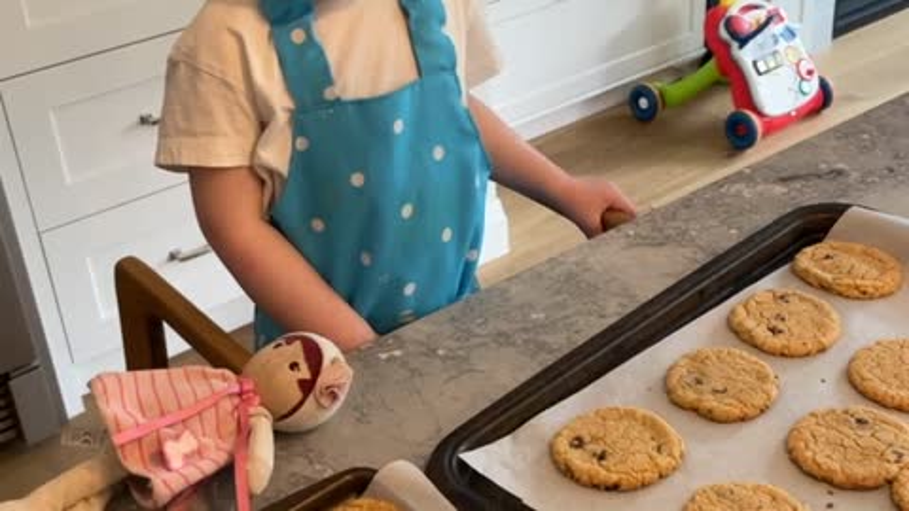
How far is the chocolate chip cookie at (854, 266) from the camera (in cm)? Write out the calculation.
Endpoints: (794, 257), (903, 281)
Physical span: about 7.3 cm
Apparent span = sqrt((903 - 794)^2 + (281 - 257)^2) = 112 px
Focal length: about 1200 px
Distance = focal length * physical span / apparent span = 1200 * 7.3 / 112 = 78.2 cm
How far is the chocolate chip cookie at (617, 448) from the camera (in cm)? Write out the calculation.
Endpoints: (549, 448), (684, 448)
Physical span: about 7.3 cm
Apparent span = 684 - 549 = 135 px
Distance = focal length * physical span / apparent span = 1200 * 7.3 / 135 = 64.9 cm
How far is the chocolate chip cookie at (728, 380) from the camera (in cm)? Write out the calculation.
Endpoints: (664, 383), (779, 383)
Physical span: about 6.7 cm
Apparent span = 779 - 664 = 115 px
Distance = focal length * physical span / apparent span = 1200 * 6.7 / 115 = 69.9 cm
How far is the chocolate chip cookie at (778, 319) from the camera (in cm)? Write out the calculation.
Endpoints: (731, 308), (837, 340)
Physical span: about 6.8 cm
Apparent span = sqrt((837 - 731)^2 + (340 - 308)^2) = 111 px
Distance = focal length * physical span / apparent span = 1200 * 6.8 / 111 = 73.5 cm
